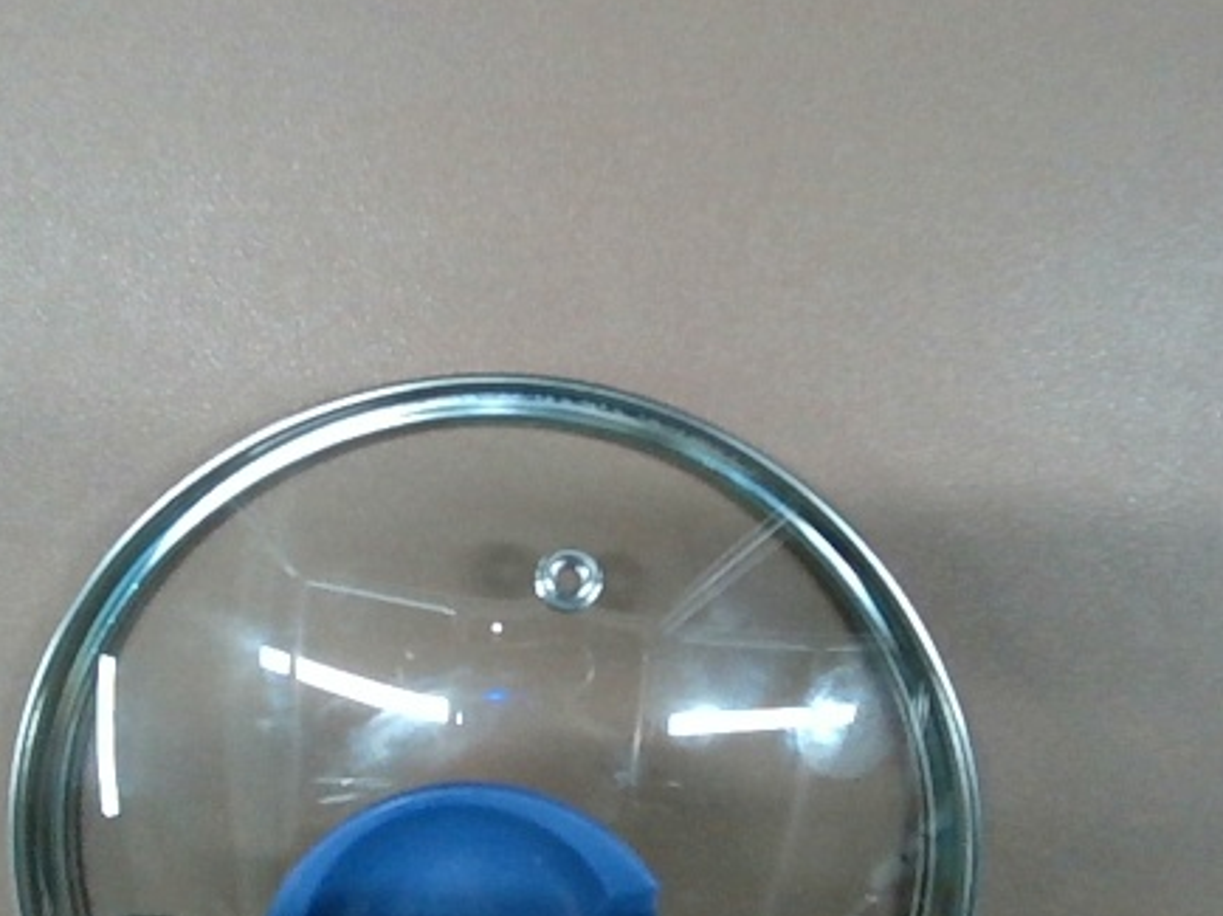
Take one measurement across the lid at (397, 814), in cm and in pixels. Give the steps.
Real span ≈ 17.5 cm
Endpoints: (15, 814), (976, 814)
Span in pixels = 976 − 15 = 961 px
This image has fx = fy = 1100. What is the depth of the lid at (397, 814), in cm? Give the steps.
Depth = focal length × real span ÷ span in pixels = 1100 × 17.5 ÷ 961 = 20.0 cm
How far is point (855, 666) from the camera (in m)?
0.20
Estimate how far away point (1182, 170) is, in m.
0.19
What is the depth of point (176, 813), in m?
0.20
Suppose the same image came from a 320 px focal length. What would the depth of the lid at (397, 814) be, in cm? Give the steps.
Depth = focal length × real span ÷ span in pixels = 320 × 17.5 ÷ 961 = 5.8 cm
